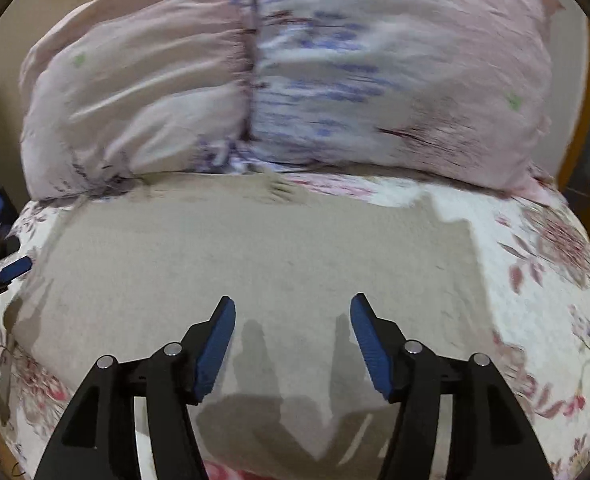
**Distance from the point at x=168, y=205 to the point at x=354, y=206?
(A) 42 centimeters
(B) 19 centimeters
(C) 9 centimeters
(D) 91 centimeters**
(B) 19 centimeters

**Please report the distance between the lens and the point at x=467, y=85.
(A) 8 centimeters
(B) 16 centimeters**
(B) 16 centimeters

**What's the z-distance of the point at x=385, y=131 from the camera?
(A) 11 centimeters
(B) 22 centimeters**
(B) 22 centimeters

**Distance of the point at x=168, y=205 from camera < 55 centimeters?
(A) Yes
(B) No**
(A) Yes

**In this photo, does the point at x=343, y=127 lie less than 10 centimeters from the point the shot was taken from?
(A) No
(B) Yes**
(A) No

**Straight-line distance, the point at x=343, y=127 to the point at x=385, y=131?
(A) 15 centimeters
(B) 8 centimeters
(C) 4 centimeters**
(C) 4 centimeters

